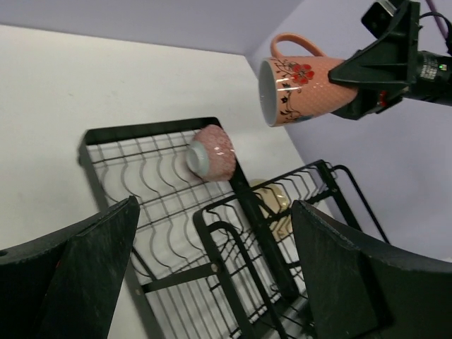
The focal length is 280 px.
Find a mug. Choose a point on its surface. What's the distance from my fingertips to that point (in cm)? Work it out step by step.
Where the fingertips would meet: pixel (214, 204), depth: about 14.9 cm
Mug: pixel (297, 92), depth: about 29.7 cm
Ahead = object depth - fingertip depth = 29.7 - 14.9 = 14.8 cm
Right of the fingertips: about 8.4 cm
Down from the fingertips: about -10.3 cm
Straight-line distance = sqrt(ahead^2 + right^2 + down^2) = sqrt(14.8^2 + 8.4^2 + (-10.3)^2) = 19.9 cm
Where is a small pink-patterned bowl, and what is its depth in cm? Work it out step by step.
Pixel: (210, 155)
Opposite edges: (210, 124), (210, 181)
Apparent span = 181 - 124 = 57 px
True span: about 10.9 cm
Depth = focal length * true span / apparent span = 280 * 10.9 / 57 = 53.5 cm
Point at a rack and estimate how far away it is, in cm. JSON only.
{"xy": [215, 273], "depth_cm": 25.4}
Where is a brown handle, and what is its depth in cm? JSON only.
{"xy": [300, 40], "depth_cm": 34.3}
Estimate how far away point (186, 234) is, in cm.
51.3
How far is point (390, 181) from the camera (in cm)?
77.5
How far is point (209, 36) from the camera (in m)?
0.78
